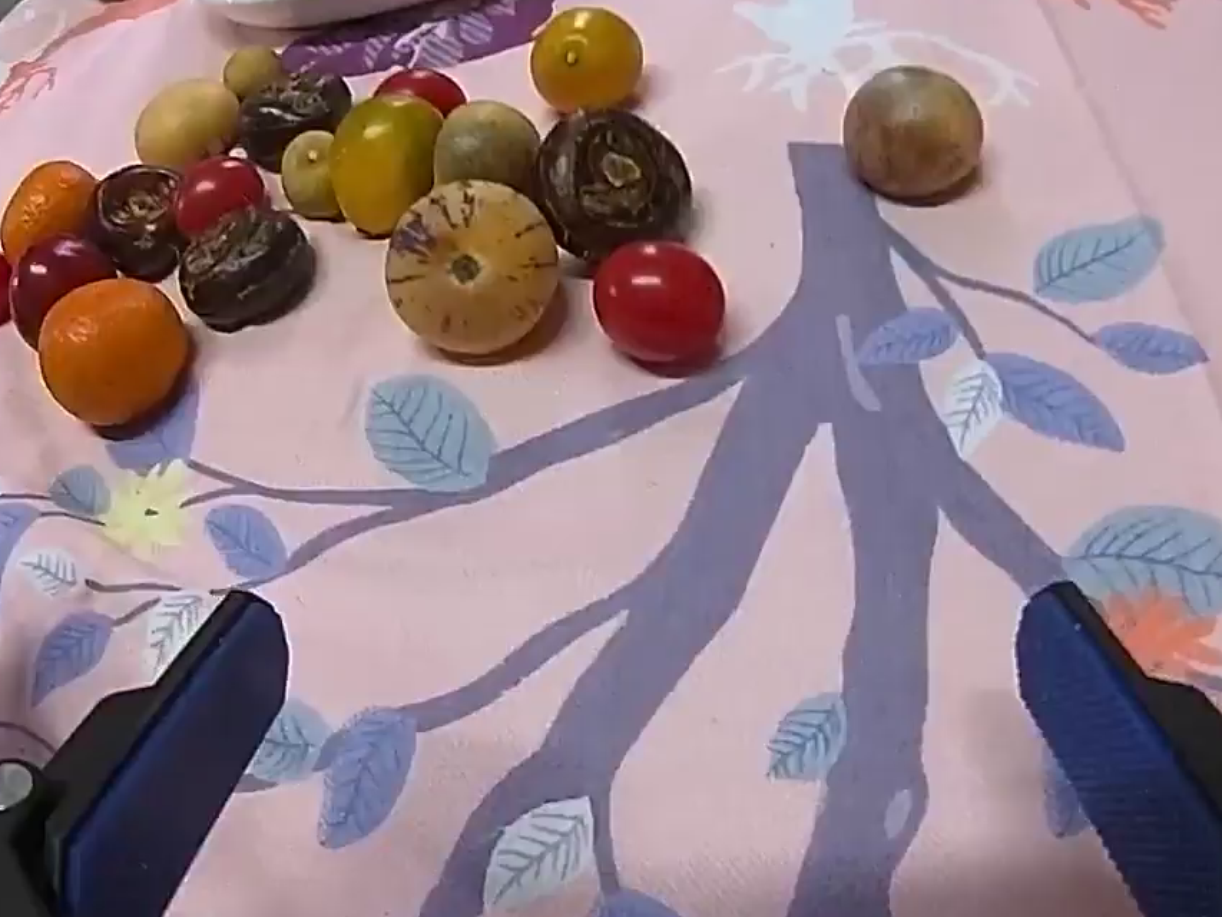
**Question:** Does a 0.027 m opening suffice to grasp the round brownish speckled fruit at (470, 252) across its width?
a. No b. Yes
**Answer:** a

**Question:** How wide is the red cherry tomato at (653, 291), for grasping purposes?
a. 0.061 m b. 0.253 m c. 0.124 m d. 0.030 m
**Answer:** d

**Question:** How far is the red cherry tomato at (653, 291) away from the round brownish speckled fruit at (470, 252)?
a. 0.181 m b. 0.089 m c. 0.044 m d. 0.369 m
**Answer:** c

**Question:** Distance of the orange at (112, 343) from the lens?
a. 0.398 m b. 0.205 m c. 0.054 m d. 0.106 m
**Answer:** b

